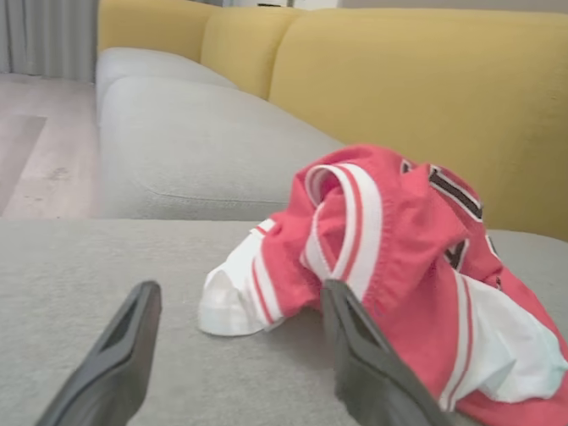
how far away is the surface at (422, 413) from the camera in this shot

6.8 cm

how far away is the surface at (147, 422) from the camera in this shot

16.9 cm

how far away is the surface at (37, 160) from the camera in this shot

147.2 cm

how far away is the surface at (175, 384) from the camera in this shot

19.2 cm

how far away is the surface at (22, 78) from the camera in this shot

286.0 cm

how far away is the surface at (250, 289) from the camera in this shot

24.2 cm

